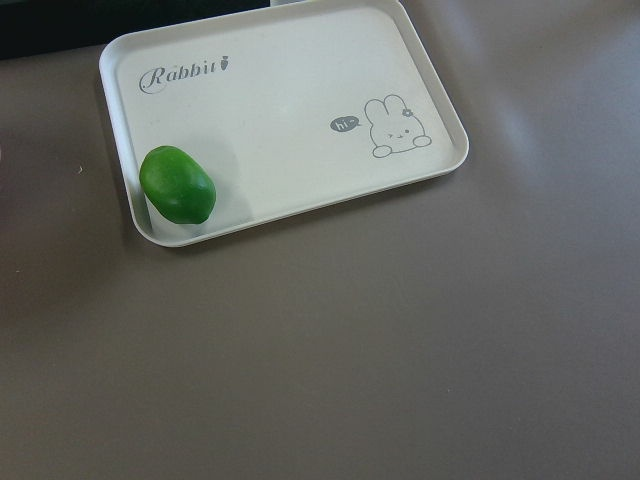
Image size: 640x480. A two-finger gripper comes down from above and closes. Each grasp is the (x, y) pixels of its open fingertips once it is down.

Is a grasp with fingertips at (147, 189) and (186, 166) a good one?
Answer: No

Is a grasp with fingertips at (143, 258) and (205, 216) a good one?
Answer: No

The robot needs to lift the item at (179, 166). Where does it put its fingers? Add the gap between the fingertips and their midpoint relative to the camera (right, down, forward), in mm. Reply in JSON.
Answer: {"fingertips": [[146, 220], [211, 168]], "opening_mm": 69, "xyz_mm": [-116, -40, 386]}

